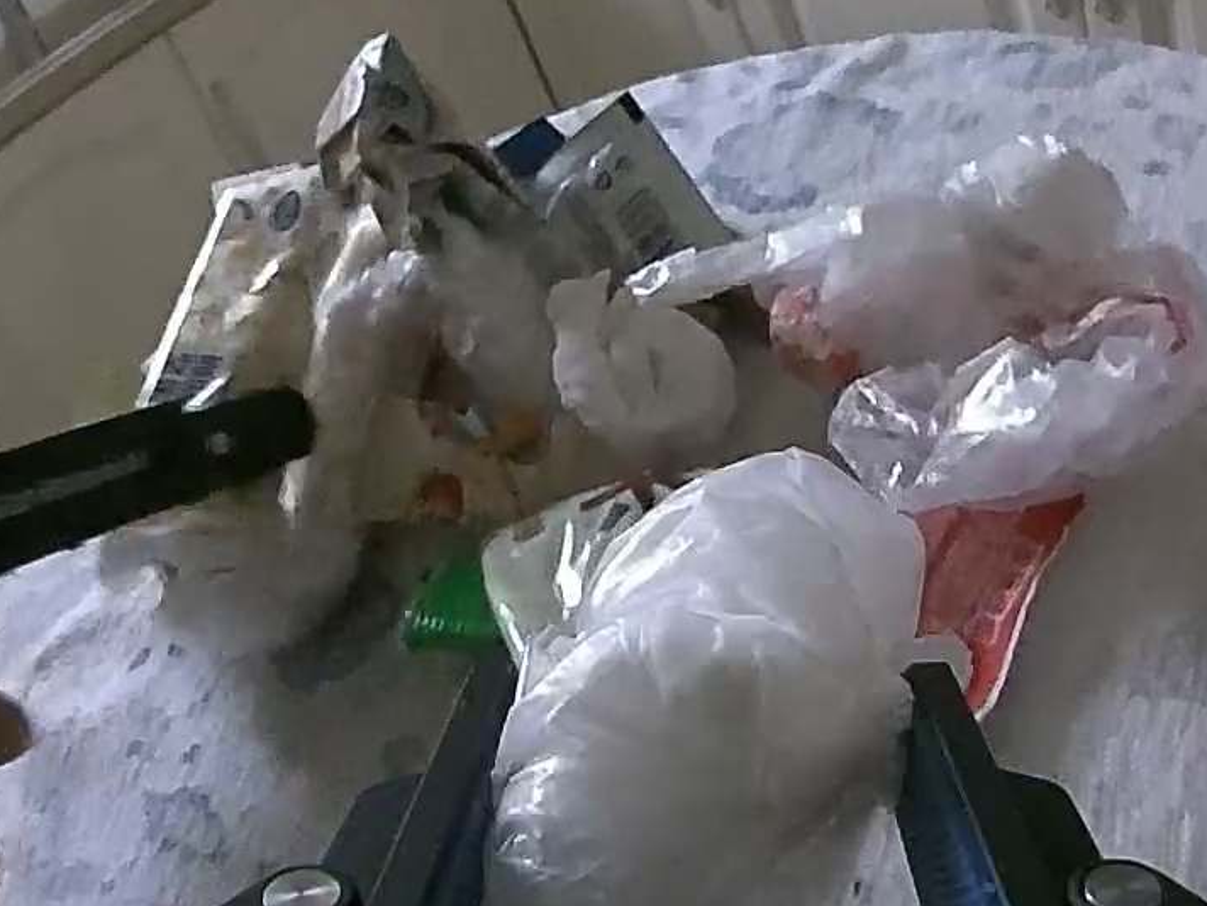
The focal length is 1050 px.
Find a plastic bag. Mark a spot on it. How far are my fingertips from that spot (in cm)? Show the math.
Where the fingertips would meet: at (708, 707), depth ≈ 12.9 cm
Plastic bag: at (700, 750), depth ≈ 10.1 cm
Ahead = object depth - fingertip depth = 10.1 - 12.9 = -2.8 cm
Right of the fingertips ≈ -0.1 cm
Down from the fingertips ≈ -0.3 cm
Distance = √(ahead² + right² + down²) = √((-2.8)² + (-0.1)² + (-0.3)²) = 2.8 cm
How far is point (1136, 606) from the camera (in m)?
0.179
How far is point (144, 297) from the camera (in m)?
1.051
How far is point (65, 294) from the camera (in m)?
0.979
